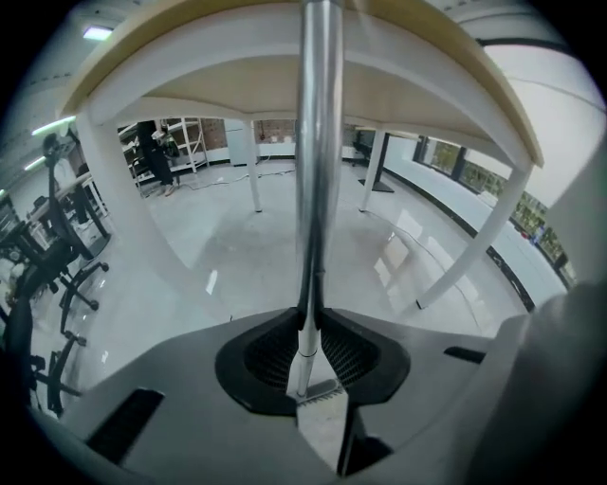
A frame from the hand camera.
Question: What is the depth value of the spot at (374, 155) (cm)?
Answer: That's 90.8 cm.

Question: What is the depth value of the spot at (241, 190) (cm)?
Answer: That's 142.9 cm.

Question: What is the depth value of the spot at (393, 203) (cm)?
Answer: That's 141.8 cm.

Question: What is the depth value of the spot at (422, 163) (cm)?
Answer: That's 196.5 cm.

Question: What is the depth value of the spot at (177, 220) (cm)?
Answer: That's 99.9 cm.

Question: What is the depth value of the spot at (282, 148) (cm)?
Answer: That's 270.1 cm.

